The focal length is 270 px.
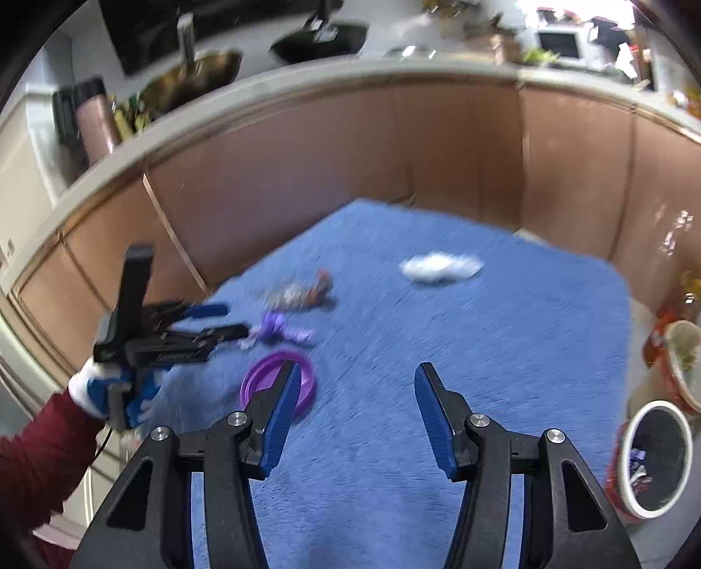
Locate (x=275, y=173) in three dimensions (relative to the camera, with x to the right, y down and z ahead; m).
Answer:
(-0.168, -0.258, 0.503)

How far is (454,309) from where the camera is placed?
0.30 metres

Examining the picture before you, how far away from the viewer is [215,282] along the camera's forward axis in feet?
1.85

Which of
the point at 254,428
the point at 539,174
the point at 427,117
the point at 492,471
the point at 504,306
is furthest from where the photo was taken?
the point at 539,174

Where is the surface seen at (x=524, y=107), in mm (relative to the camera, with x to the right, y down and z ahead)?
(625, -711, 670)

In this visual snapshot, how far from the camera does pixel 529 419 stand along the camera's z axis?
0.19 meters

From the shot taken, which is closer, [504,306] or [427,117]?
[504,306]

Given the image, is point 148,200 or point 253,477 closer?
point 253,477

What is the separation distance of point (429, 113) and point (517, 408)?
2.276ft

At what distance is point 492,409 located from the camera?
207 millimetres

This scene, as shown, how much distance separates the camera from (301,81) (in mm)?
400

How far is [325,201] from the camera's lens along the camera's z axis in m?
0.59

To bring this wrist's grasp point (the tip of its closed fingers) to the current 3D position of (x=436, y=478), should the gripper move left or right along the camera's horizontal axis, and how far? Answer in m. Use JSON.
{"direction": "right", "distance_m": 0.064}

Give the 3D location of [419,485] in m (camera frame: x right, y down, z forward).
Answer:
(0.051, 0.152, 0.176)

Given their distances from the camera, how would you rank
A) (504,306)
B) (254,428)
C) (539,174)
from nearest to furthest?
1. (254,428)
2. (504,306)
3. (539,174)

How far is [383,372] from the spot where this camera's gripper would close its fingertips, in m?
0.15

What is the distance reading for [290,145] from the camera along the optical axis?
1.583 feet

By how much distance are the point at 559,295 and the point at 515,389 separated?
151mm

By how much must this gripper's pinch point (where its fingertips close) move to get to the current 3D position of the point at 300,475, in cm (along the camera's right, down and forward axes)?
(-5.1, 12.3, 7.3)

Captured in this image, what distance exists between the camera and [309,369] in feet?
0.90

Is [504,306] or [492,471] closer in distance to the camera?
[492,471]

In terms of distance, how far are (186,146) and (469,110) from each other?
2.465ft

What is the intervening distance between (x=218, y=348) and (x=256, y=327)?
2.56 inches

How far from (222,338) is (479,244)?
373mm

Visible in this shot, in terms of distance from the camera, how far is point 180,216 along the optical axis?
0.45 metres

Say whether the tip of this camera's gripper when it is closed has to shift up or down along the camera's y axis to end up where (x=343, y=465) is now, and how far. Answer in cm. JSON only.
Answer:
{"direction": "down", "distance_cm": 11.0}

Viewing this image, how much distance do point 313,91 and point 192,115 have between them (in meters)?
0.25
